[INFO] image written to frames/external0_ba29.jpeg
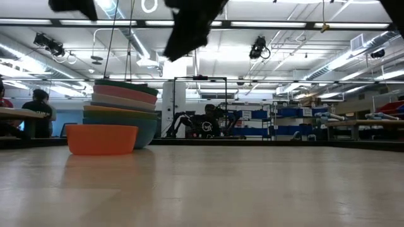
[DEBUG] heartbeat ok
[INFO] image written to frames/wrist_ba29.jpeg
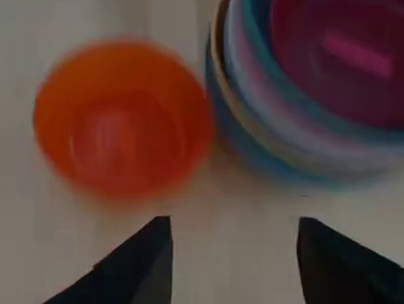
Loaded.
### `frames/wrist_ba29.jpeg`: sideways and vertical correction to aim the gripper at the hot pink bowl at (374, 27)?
right 0.104 meters, up 0.049 meters

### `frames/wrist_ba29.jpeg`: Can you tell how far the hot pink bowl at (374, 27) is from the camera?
about 0.250 meters

